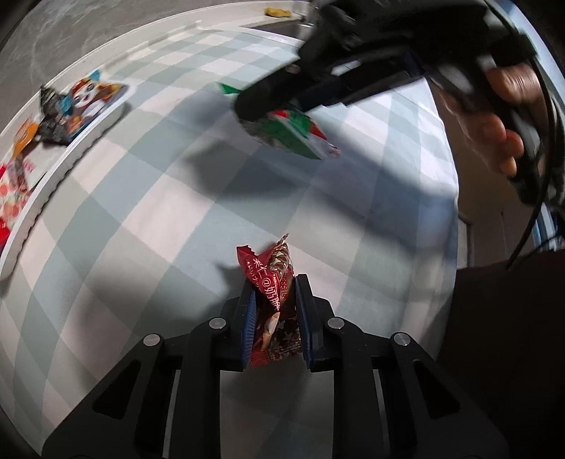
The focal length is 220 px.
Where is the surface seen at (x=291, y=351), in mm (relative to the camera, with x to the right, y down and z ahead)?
(8, 67, 105)

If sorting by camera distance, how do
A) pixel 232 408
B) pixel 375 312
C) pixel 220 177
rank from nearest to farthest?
pixel 232 408 < pixel 375 312 < pixel 220 177

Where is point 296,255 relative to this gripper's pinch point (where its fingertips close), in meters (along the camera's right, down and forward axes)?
(0.014, -0.016, 0.015)

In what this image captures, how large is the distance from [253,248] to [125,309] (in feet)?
0.322

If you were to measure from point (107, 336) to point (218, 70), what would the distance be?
0.324 meters

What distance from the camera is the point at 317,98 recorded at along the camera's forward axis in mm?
125

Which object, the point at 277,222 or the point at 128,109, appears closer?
the point at 277,222

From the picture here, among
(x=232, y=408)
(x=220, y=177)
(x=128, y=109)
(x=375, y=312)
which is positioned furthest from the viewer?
(x=128, y=109)

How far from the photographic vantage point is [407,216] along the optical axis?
17.7cm

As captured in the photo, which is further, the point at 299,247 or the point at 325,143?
the point at 299,247

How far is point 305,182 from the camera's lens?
17.3 cm

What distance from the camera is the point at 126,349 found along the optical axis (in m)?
0.100

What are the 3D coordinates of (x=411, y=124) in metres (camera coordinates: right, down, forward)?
(0.205, -0.156, 0.257)

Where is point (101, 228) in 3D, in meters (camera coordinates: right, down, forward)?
(-0.134, 0.001, 0.129)

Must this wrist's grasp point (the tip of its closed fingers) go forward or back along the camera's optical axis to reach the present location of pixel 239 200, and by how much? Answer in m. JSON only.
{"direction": "forward", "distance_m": 0.026}

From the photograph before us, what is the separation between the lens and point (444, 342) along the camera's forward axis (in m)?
0.130

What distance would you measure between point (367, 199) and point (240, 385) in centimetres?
17.1

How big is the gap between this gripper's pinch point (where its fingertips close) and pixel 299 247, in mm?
32

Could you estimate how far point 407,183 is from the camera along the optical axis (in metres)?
0.196

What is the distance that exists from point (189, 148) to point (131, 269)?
0.111 meters

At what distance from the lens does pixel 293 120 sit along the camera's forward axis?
0.103 m

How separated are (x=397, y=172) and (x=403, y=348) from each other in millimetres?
190

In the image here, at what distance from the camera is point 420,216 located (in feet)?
0.591

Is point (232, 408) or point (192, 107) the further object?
point (192, 107)

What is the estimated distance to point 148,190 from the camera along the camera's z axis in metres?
0.148

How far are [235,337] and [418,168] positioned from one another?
25.5cm

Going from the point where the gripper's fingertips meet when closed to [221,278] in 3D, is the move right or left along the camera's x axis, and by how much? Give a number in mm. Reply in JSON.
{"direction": "left", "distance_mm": 34}
